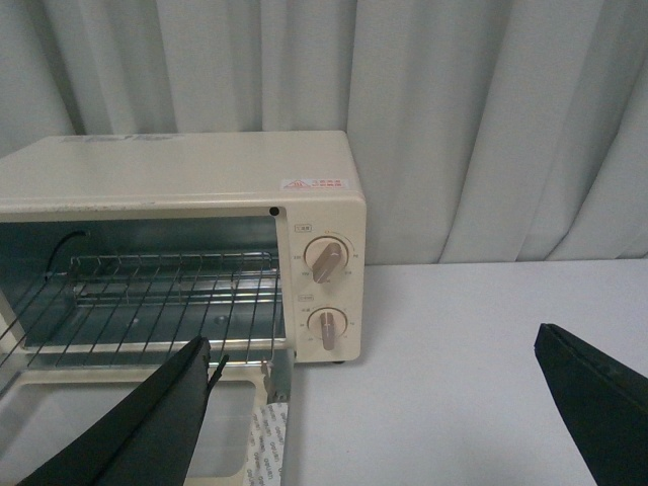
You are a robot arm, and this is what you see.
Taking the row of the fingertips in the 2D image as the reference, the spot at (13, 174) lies above it.
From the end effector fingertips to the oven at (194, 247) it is 42.9 centimeters.
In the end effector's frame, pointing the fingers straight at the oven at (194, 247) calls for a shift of 16.8 centimeters to the left and 17.8 centimeters down.
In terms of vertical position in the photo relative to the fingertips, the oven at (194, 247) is further up.
